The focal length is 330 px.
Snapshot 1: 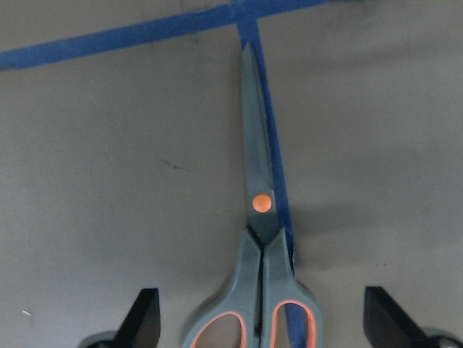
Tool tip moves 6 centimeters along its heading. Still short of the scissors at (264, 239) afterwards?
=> No.
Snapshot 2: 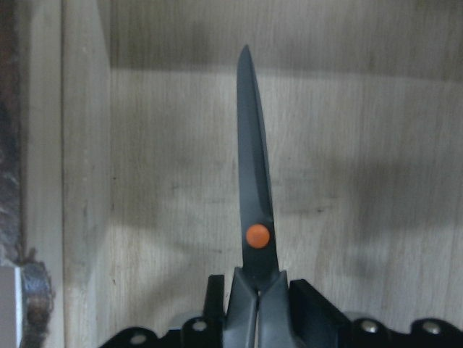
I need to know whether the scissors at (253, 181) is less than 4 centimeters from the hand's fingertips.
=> No.
